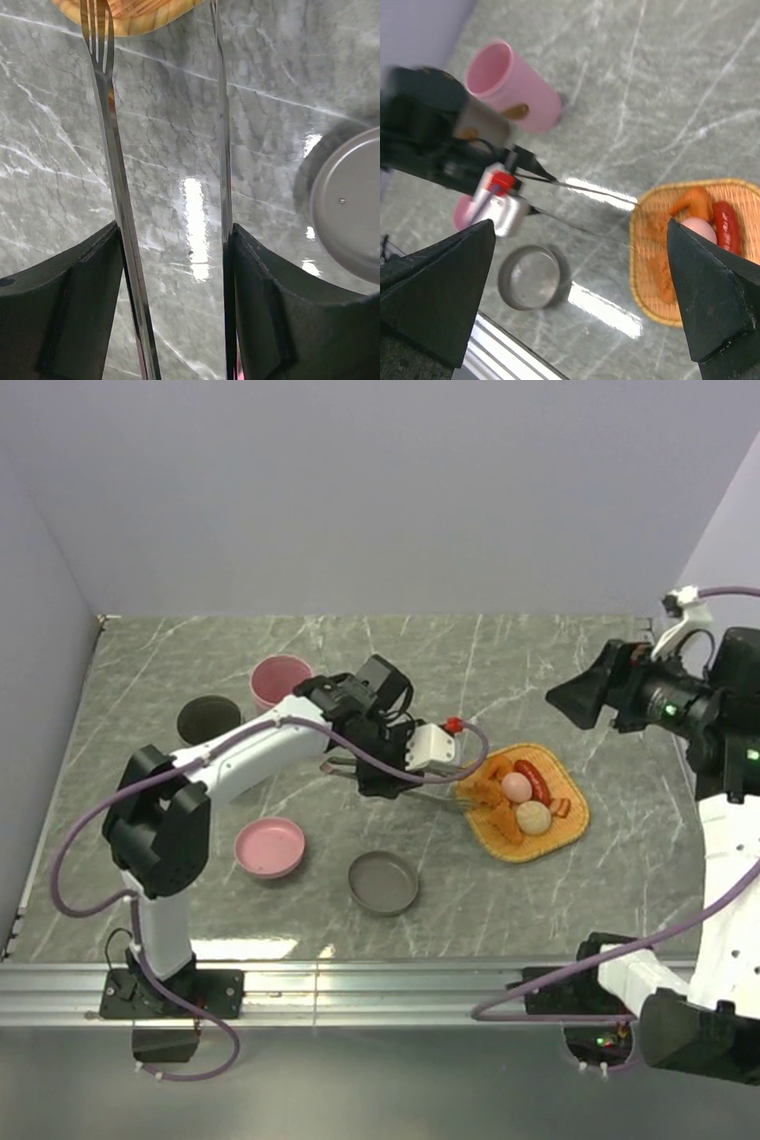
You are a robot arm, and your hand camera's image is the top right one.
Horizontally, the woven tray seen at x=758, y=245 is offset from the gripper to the right.
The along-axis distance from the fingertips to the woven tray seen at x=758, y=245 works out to 4.8in.
